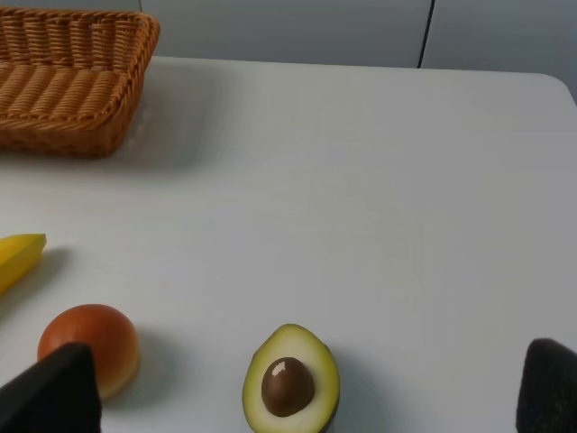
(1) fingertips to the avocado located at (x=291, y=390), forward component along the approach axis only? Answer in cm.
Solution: The axial distance from the jaws to the avocado located at (x=291, y=390) is 17.4 centimetres.
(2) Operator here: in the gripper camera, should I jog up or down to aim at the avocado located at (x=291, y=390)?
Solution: For the jaws to point directly at the avocado located at (x=291, y=390), the camera frame direction is down.
